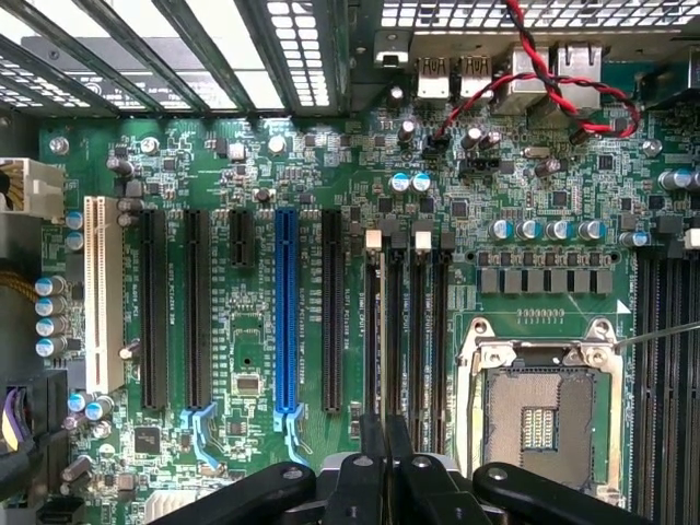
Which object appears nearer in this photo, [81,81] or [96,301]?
[81,81]

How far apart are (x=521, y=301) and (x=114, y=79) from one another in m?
0.19

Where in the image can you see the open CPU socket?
(541, 411)

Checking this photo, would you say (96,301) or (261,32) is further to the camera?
(96,301)

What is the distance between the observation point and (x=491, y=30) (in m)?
0.16

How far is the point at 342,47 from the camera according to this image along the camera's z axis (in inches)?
5.34

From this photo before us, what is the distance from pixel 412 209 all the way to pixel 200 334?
113mm

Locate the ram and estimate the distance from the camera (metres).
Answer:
(383,350), 0.196 metres

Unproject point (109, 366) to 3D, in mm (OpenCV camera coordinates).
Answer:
(-105, 44, 188)

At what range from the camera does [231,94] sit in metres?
0.17

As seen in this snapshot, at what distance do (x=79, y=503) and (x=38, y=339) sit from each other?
7.9 centimetres

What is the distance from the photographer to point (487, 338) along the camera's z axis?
198 millimetres

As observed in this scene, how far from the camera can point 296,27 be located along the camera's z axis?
12.0cm

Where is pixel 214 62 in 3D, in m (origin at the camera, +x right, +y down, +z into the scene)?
(-0.045, -0.069, 0.143)

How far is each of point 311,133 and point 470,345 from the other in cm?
12.1

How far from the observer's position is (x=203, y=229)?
19.5 centimetres

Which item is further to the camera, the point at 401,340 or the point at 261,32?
the point at 401,340

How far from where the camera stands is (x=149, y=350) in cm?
19.5

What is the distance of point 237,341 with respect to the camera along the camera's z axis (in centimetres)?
20.0

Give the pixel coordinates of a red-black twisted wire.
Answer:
[552, 86]
